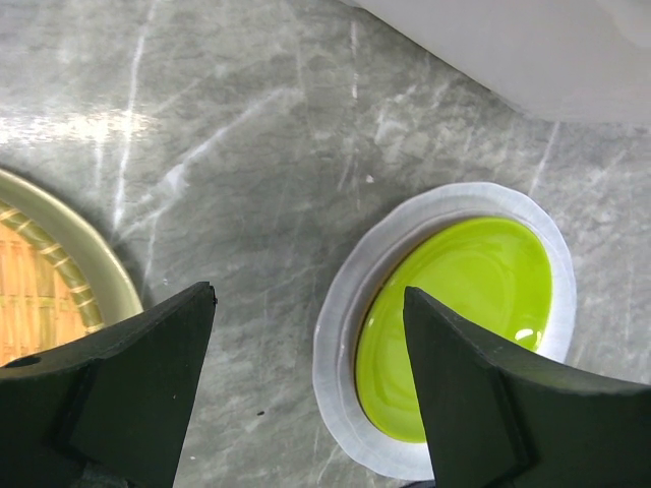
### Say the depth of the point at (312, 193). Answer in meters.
0.254 meters

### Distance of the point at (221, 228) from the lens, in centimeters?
23.9 centimeters

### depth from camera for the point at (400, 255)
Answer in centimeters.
22.6 centimeters

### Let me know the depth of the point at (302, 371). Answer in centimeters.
27.7 centimeters

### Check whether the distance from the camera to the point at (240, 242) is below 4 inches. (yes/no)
no

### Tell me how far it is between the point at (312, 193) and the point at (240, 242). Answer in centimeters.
5.5 centimeters

